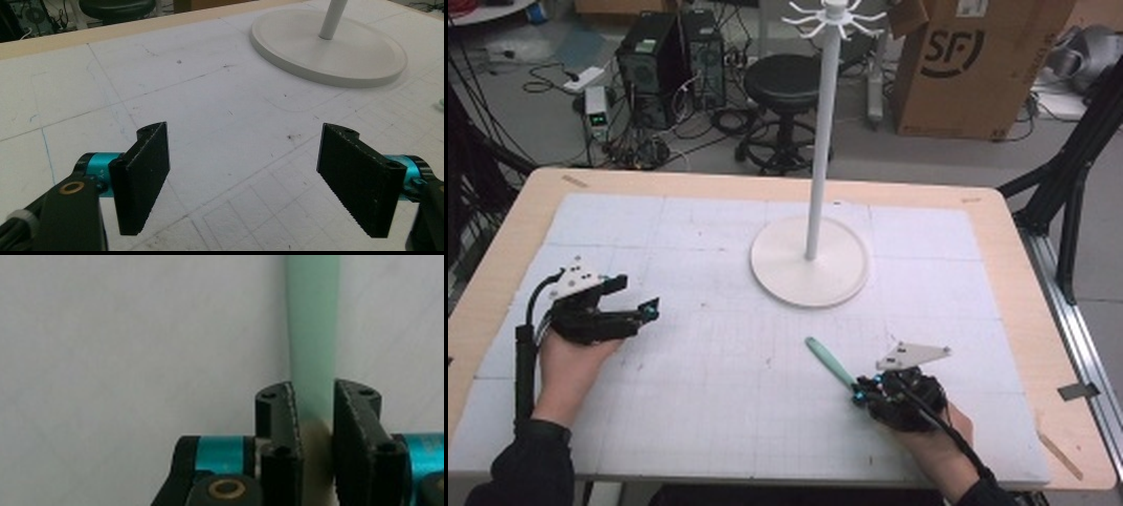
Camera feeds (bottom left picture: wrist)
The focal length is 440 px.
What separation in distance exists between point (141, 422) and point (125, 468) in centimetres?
1.5

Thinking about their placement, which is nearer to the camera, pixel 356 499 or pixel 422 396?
pixel 356 499

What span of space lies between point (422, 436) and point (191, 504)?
0.04 meters

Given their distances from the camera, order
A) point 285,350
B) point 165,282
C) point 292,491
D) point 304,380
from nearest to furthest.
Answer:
1. point 292,491
2. point 304,380
3. point 285,350
4. point 165,282

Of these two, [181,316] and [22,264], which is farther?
[22,264]

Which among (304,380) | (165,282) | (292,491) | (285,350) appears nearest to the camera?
(292,491)

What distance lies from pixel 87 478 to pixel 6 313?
0.237 feet

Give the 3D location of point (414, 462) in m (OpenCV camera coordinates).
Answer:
(0.034, 0.015, 0.074)

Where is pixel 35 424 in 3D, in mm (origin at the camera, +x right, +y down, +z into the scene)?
(-57, 14, 140)

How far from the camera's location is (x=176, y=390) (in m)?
0.14

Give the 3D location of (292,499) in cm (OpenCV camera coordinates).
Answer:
(1.2, 2.0, 7.3)

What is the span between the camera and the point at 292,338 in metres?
0.13

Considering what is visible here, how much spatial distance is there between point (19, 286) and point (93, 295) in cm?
3.0

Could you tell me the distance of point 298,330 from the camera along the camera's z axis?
0.13 m

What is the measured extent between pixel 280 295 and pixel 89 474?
0.08 meters

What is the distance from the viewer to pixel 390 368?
127 mm

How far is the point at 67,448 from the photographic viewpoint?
0.13 meters

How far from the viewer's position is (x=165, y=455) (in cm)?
12.7

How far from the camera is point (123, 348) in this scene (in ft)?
0.48

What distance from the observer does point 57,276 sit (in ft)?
0.55

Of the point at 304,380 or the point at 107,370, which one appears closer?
the point at 304,380

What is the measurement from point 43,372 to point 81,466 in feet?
0.12

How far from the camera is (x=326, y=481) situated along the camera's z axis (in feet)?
0.32
